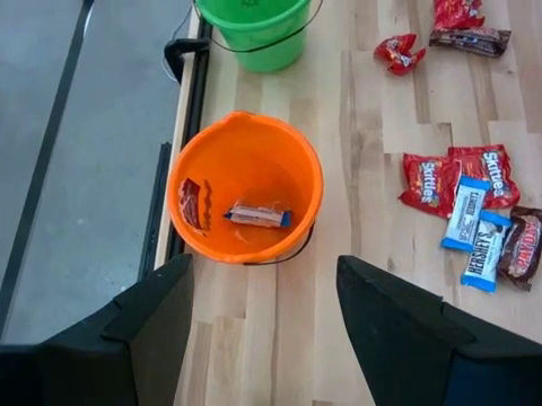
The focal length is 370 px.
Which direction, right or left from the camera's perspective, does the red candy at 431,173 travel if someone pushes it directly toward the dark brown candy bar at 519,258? right
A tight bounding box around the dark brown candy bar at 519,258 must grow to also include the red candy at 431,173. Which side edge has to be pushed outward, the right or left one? left
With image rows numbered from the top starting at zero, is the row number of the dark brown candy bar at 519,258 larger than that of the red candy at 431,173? yes
